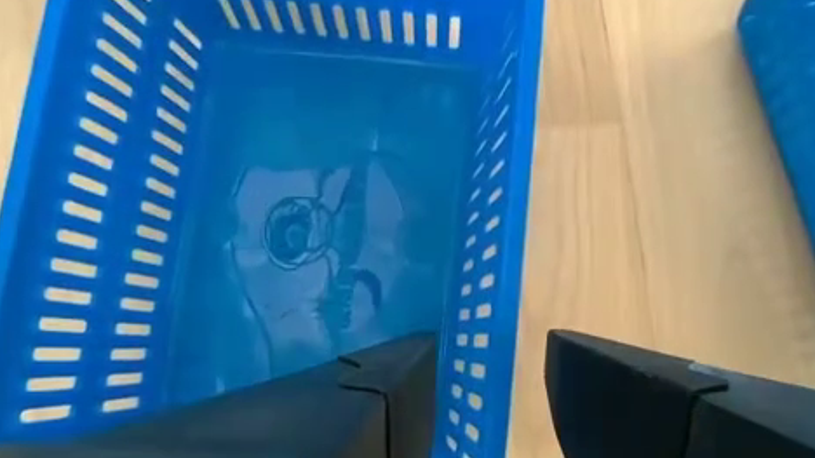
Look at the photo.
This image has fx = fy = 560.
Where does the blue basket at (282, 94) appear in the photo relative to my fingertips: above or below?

Above.

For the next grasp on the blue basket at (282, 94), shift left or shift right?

Left.

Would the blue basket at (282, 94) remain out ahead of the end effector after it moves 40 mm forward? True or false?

True.

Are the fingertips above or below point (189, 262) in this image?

Below.

